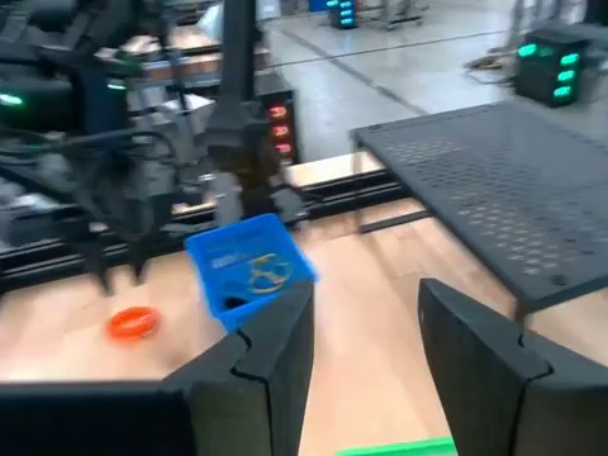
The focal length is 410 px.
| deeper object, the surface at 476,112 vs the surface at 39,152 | surface at 476,112 |
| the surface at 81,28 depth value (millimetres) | 315 |
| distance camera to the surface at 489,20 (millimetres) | 4750 |
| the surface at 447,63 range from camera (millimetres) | 4011 |
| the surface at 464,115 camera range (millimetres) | 504 |
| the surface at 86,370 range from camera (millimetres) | 441 |
